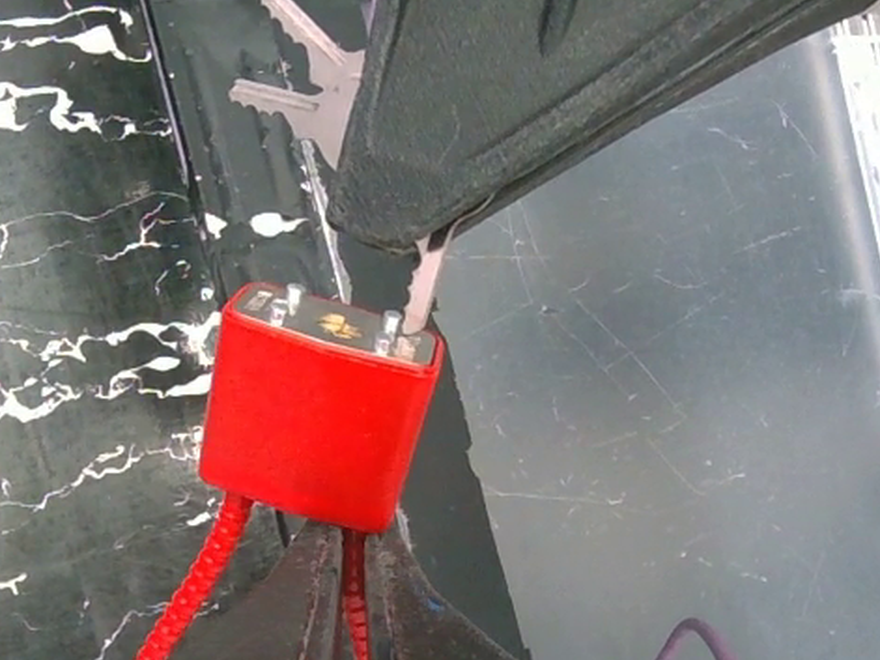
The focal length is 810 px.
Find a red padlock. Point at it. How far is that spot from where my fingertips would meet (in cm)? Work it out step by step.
Where the fingertips would meet: pixel (351, 536), depth ~ 14.9 cm
Red padlock: pixel (322, 389), depth ~ 11.9 cm
Ahead = object depth - fingertip depth = 11.9 - 14.9 = -3.0 cm
Right of the fingertips ~ -0.4 cm
Down from the fingertips ~ -2.5 cm
Distance = sqrt(ahead**2 + right**2 + down**2) = sqrt((-3.0)**2 + (-0.4)**2 + (-2.5)**2) = 3.9 cm
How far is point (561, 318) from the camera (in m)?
0.497
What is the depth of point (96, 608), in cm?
38.9
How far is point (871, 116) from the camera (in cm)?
61.5
